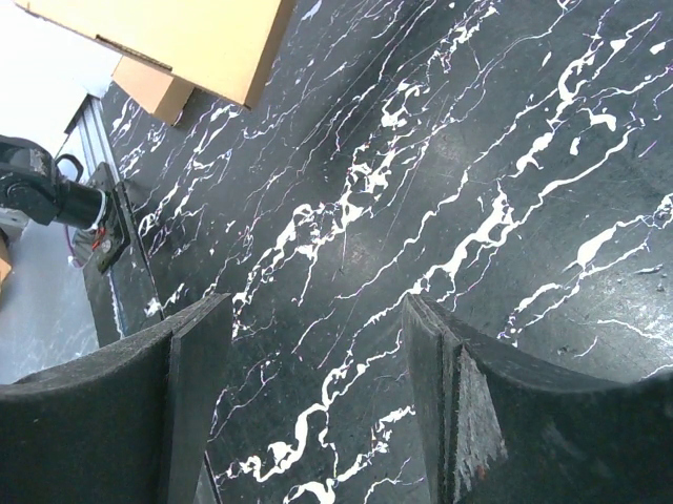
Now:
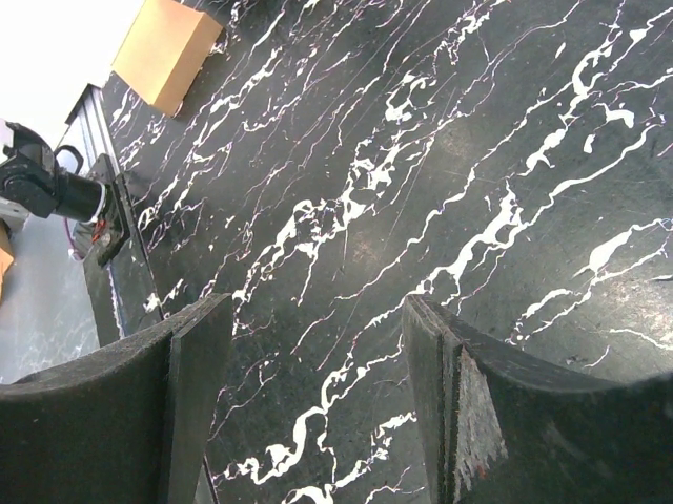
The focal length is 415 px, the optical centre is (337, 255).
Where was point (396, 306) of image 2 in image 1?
[394, 303]
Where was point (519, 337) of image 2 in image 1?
[513, 330]
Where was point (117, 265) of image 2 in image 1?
[117, 271]
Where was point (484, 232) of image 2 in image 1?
[477, 231]
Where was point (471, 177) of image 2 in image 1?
[464, 180]
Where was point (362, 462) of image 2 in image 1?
[363, 456]
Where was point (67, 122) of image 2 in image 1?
[67, 132]
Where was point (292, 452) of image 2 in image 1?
[294, 448]
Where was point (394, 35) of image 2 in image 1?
[389, 45]
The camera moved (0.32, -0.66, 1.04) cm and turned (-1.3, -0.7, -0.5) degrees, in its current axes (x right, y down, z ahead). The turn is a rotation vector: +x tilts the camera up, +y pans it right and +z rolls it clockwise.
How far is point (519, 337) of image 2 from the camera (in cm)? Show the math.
Same point in image 1: (513, 330)
Lens distortion: small
Without the rotation = (513, 330) rotated by (1.3, 0.7, 0.5) degrees = (518, 322)
Shift in y = 322 - 337 = -15 px
Pixels from centre = 322 - 255 = 67 px
Depth = (focal length * move down - pixels from centre * move ahead) / shift = (415 * (-0.66) - 67 * 1.04) / (-15) = (-273.9 - 69.68) / (-15) = -343.58 / (-15) = 22.9 cm
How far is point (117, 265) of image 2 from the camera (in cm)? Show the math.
Same point in image 1: (117, 271)
Lens distortion: small
Without the rotation = (117, 271) rotated by (1.3, 0.7, 0.5) degrees = (123, 260)
Shift in x = 123 - 117 = 6 px, too small to triangulate
Estimated depth: about 54.3 cm
